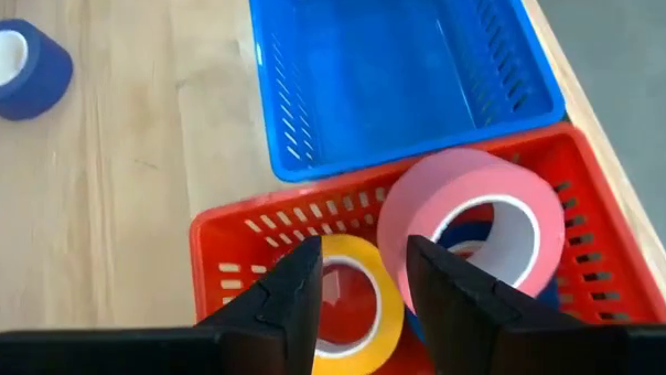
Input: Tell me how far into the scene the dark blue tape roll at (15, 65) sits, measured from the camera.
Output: approximately 22.8 centimetres
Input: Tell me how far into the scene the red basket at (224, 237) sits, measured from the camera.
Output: approximately 14.9 centimetres
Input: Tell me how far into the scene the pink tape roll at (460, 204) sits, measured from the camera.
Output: approximately 12.8 centimetres
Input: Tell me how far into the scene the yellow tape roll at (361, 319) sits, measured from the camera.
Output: approximately 17.1 centimetres
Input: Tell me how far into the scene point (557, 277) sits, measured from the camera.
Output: approximately 14.8 centimetres
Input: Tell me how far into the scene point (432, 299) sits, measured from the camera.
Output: approximately 8.3 centimetres
